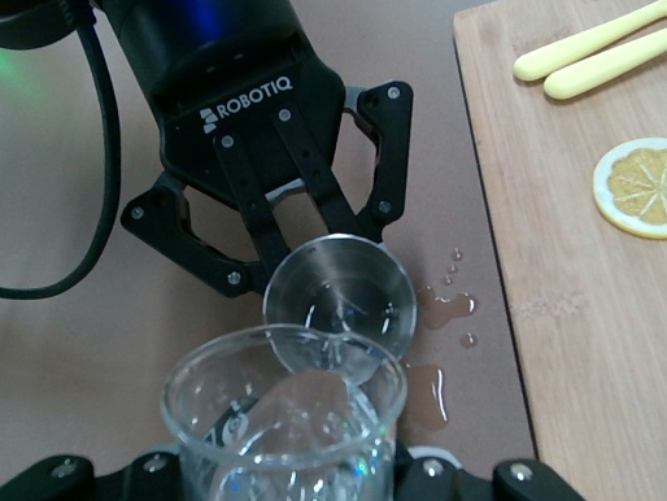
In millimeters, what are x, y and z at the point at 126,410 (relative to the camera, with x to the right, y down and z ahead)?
(-132, 102, 322)

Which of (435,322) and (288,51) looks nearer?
(288,51)

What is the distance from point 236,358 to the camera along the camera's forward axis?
0.473ft

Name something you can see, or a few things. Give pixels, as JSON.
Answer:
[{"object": "beaker", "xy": [283, 439]}]

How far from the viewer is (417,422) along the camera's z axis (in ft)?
0.84

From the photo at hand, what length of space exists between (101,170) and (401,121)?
346mm

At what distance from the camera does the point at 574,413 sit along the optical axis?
0.713ft

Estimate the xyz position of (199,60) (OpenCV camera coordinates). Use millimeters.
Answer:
(-51, -72, 187)

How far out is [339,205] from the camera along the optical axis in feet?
0.66

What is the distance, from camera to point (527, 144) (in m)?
0.29

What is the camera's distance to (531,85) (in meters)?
0.31

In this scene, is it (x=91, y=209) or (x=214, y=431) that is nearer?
(x=214, y=431)

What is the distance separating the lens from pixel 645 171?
0.25 meters

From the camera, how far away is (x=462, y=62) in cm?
33.9

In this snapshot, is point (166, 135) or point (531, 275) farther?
point (531, 275)

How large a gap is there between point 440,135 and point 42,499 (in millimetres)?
298

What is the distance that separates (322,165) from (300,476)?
124 millimetres

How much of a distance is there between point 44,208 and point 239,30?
35.8 cm
